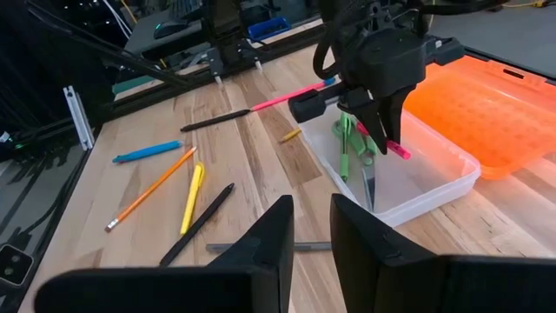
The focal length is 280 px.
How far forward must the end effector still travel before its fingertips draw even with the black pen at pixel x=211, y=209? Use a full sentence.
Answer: The approach depth from the fingertips to the black pen at pixel x=211, y=209 is about 226 mm.
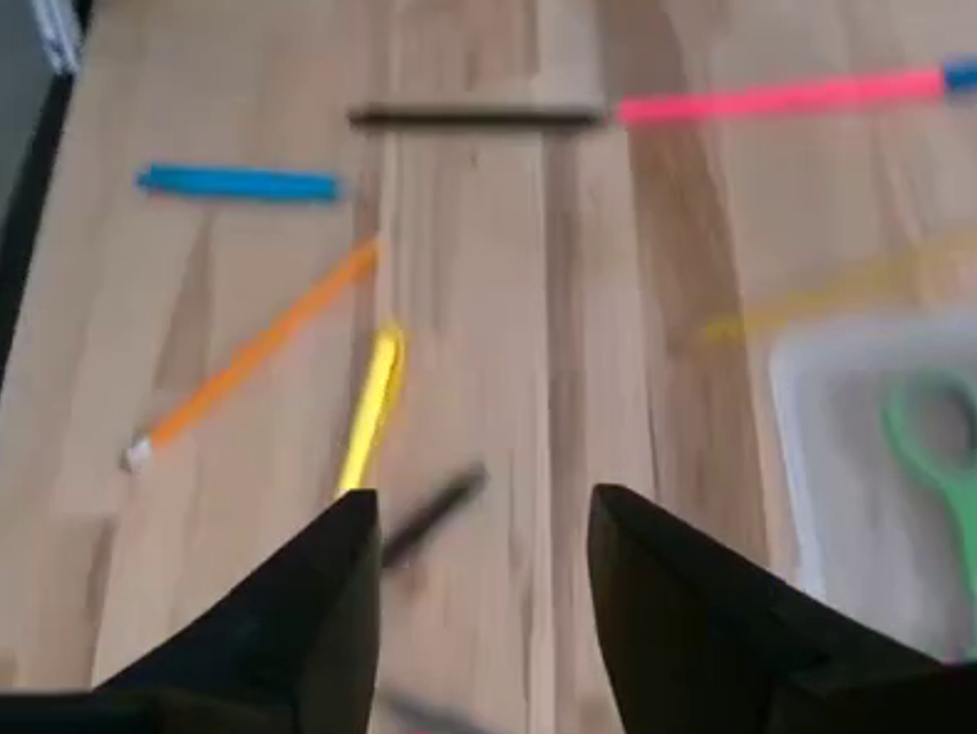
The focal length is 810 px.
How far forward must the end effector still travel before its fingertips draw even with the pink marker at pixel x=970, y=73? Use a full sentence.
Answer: The approach depth from the fingertips to the pink marker at pixel x=970, y=73 is about 298 mm.
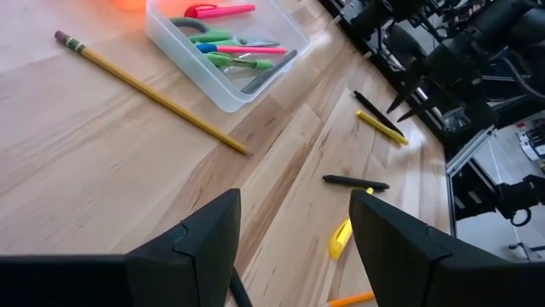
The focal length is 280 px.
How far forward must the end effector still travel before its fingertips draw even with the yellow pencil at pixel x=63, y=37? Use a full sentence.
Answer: The approach depth from the fingertips to the yellow pencil at pixel x=63, y=37 is about 137 mm.
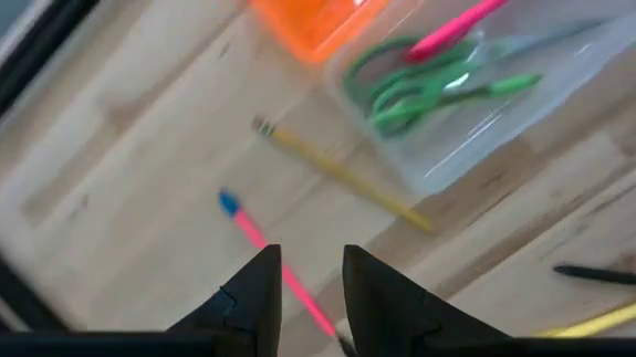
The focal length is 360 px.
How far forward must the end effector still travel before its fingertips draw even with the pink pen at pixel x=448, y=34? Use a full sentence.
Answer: The approach depth from the fingertips to the pink pen at pixel x=448, y=34 is about 214 mm.
